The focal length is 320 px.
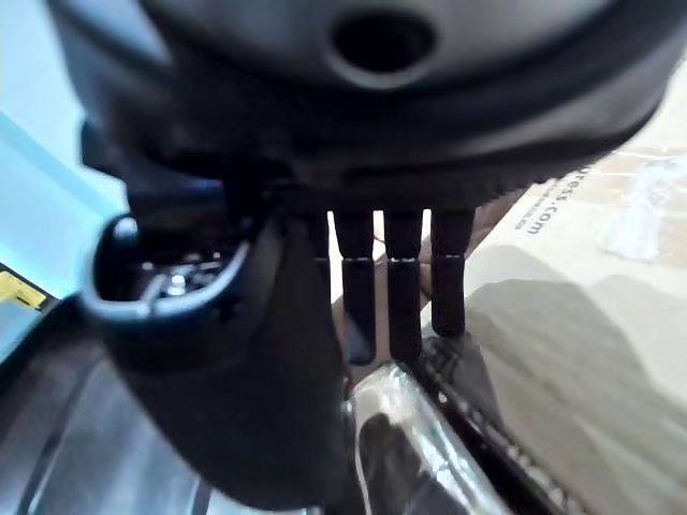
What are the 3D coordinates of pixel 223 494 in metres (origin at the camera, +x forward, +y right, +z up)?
(0.063, -0.025, -0.045)

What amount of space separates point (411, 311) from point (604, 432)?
0.06 m

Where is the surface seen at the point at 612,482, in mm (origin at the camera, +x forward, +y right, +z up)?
(79, 65, -54)

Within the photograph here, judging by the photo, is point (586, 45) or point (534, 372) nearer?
point (586, 45)

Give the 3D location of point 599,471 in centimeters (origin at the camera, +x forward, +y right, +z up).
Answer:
(8.2, 6.3, -5.3)

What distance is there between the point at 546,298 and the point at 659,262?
0.113 ft

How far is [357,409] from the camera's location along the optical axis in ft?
0.41

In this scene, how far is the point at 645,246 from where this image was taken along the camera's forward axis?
0.11 m

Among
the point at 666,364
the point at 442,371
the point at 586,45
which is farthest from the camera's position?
the point at 442,371

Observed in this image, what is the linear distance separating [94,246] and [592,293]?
0.447 ft

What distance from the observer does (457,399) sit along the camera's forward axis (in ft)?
0.37

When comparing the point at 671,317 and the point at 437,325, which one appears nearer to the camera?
the point at 671,317

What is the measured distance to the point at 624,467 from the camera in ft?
0.26

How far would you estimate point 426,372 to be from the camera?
12.3cm

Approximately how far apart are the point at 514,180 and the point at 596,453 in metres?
0.08

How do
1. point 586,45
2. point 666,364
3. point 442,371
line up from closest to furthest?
point 586,45
point 666,364
point 442,371

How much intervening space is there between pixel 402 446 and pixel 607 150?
0.10m

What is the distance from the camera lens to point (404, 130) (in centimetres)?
4.9

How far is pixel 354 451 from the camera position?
0.372 feet

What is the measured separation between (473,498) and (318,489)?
0.05 metres

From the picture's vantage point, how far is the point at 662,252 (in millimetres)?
105

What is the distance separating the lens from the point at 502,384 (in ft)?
0.35
